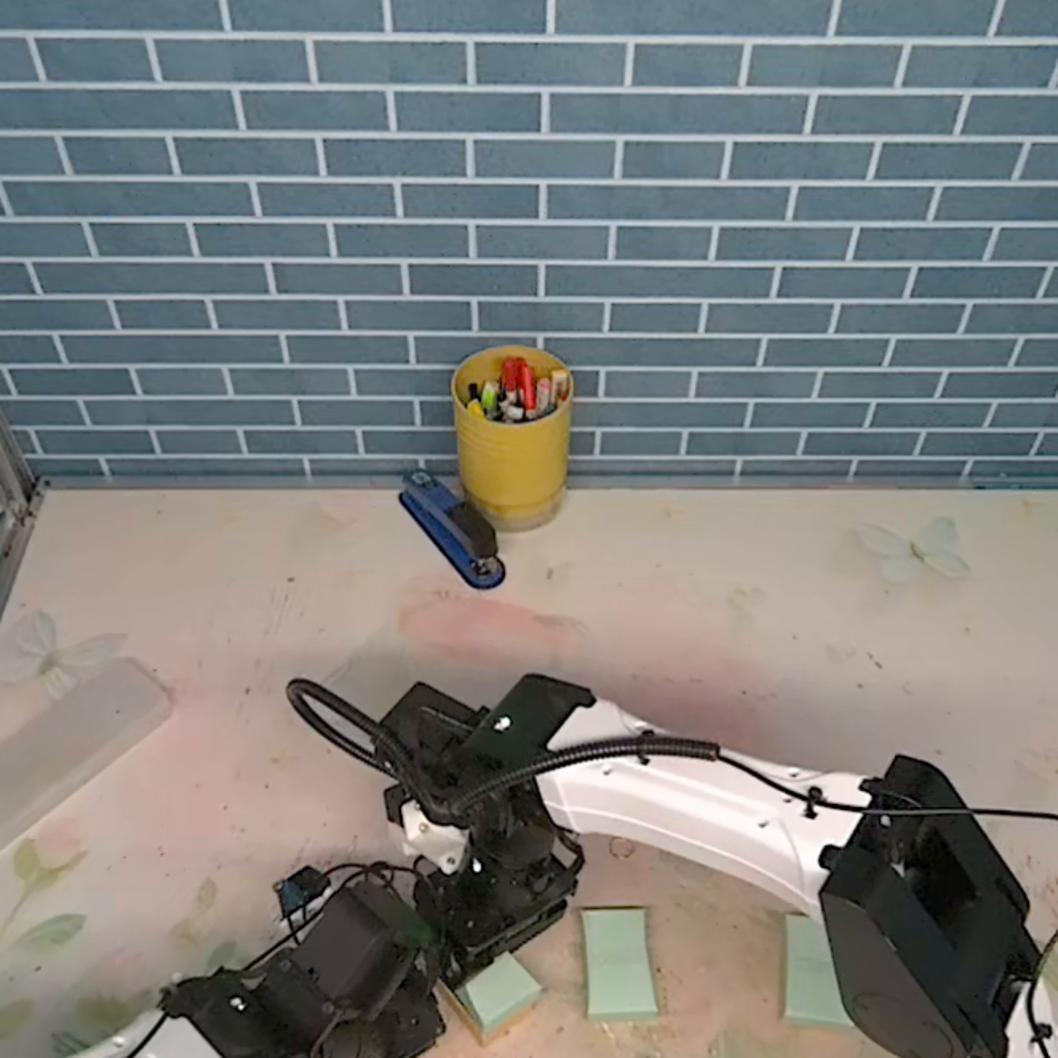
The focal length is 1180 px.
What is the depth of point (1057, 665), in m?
1.10
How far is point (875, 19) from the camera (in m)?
0.90
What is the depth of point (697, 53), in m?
0.92
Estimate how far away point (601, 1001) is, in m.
0.86
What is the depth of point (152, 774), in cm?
102.5
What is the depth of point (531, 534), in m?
1.17
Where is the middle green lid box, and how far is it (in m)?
(619, 948), 0.892 m
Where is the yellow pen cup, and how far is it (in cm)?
(518, 475), 114.5 cm
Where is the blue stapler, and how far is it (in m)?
(449, 525), 1.150 m
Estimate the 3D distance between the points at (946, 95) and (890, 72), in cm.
5.3
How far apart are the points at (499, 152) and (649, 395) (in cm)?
30.2
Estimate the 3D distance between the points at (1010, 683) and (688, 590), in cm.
30.8
